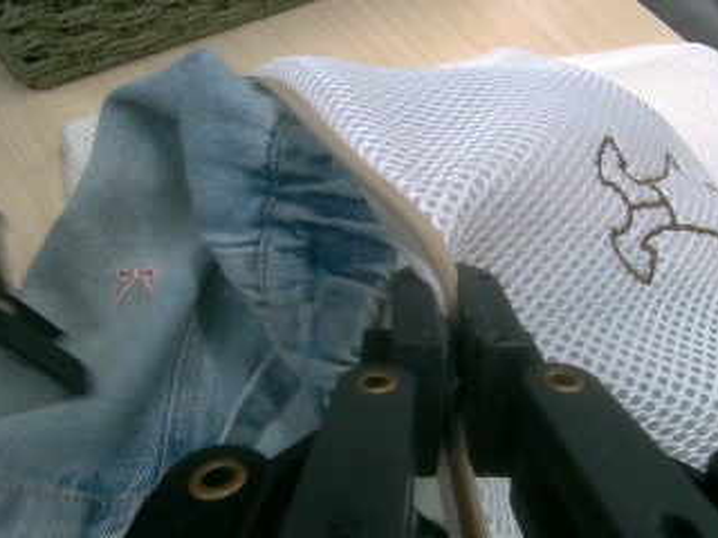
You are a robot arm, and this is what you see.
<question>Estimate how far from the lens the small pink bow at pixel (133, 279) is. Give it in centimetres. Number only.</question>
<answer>21.2</answer>
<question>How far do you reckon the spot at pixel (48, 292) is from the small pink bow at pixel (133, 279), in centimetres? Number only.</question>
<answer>3.4</answer>
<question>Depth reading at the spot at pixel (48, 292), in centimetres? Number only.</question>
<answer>21.0</answer>
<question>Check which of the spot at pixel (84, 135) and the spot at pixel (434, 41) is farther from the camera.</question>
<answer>spot at pixel (434, 41)</answer>
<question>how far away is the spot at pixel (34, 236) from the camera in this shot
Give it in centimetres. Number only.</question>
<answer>22.7</answer>
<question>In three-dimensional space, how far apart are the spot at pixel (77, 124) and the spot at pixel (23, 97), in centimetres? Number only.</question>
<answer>3.2</answer>
